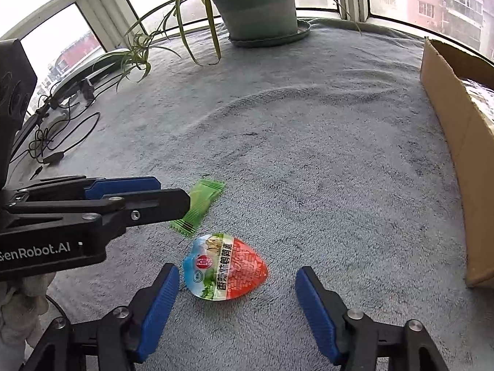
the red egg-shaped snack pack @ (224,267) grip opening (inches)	1.7
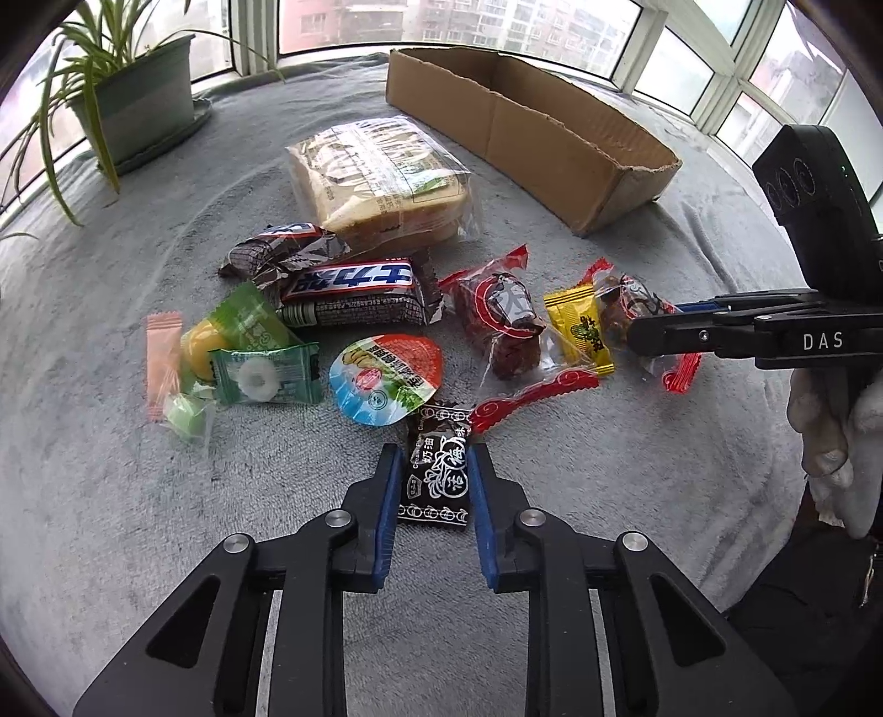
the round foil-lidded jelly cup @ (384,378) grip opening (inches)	1.6
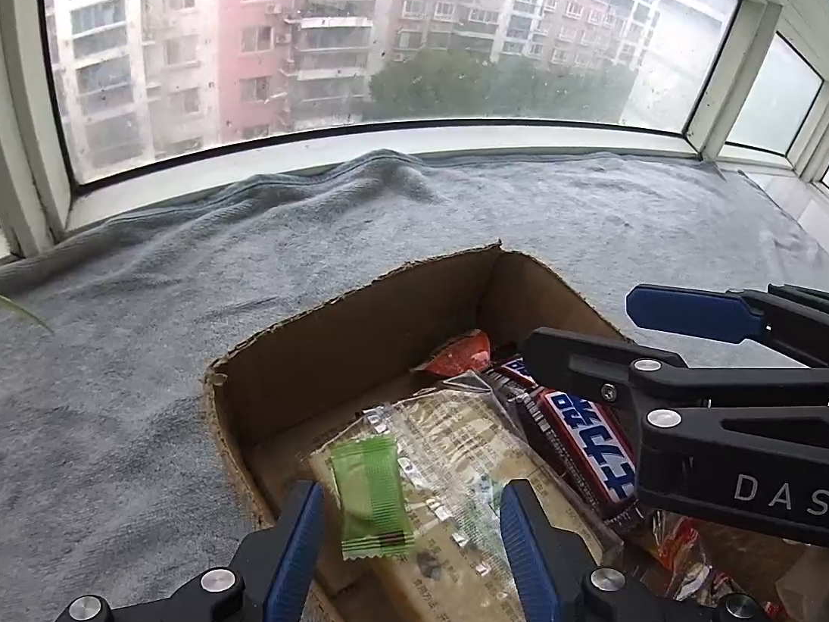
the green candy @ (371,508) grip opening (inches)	0.9
